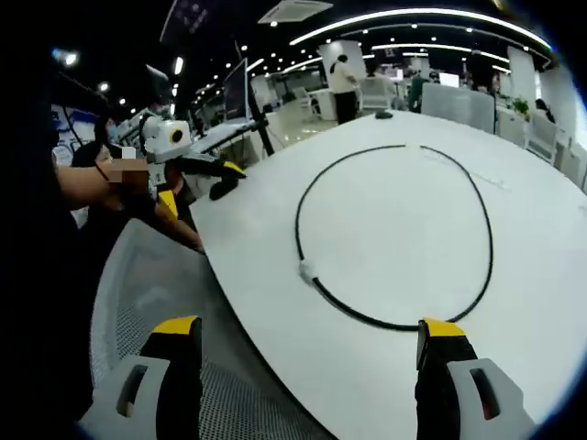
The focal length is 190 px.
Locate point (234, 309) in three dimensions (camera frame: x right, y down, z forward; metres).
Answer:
(-0.095, 0.115, 0.245)

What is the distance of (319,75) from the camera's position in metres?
4.594

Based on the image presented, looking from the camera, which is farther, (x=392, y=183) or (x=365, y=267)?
(x=392, y=183)

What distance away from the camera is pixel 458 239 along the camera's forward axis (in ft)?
0.750

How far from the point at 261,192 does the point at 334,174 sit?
187 millimetres

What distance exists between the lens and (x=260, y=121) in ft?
2.316

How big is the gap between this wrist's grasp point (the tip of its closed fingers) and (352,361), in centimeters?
9.8

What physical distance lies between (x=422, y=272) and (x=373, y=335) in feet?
0.345

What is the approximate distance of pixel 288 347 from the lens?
0.190m

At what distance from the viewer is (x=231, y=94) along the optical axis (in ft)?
2.120

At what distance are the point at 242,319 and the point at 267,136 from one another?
2.505ft

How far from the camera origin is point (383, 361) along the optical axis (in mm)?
151

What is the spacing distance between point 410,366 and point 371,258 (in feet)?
0.505

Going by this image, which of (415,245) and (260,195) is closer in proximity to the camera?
(415,245)

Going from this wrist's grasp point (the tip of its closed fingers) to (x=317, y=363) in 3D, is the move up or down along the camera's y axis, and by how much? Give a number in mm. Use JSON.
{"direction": "down", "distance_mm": 82}

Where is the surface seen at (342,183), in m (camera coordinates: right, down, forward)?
(0.091, -0.098, 0.421)

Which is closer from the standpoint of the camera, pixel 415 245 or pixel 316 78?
pixel 415 245

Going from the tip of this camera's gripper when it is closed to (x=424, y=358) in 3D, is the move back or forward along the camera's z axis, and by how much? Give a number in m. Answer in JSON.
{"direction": "back", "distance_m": 0.065}

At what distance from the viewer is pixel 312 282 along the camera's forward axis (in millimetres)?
251

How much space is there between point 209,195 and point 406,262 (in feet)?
1.788

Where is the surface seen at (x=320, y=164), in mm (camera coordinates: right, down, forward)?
(52, -178, 524)

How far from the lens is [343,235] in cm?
30.2

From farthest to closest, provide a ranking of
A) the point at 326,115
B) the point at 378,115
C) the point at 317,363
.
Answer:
the point at 326,115
the point at 378,115
the point at 317,363

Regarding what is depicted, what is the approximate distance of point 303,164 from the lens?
1.817 feet

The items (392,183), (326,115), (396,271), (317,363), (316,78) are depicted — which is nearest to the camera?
(317,363)

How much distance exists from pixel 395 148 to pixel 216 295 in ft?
1.966

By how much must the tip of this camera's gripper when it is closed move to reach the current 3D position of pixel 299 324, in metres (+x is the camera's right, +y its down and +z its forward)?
(-0.007, 0.053, 0.085)
